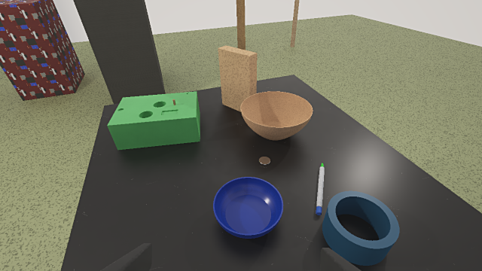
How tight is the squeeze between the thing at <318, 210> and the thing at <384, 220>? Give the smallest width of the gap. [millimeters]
6 millimetres
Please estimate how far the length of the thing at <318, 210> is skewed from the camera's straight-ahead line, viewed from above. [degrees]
19 degrees
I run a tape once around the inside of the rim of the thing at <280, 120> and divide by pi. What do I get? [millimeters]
169 millimetres
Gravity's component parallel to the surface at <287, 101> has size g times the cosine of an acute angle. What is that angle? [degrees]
25 degrees
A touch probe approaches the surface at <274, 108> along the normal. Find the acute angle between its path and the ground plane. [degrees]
37 degrees
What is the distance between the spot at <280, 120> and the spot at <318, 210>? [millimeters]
287 millimetres
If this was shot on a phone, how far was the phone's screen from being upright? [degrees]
37 degrees
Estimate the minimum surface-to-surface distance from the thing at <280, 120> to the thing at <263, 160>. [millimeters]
46 millimetres
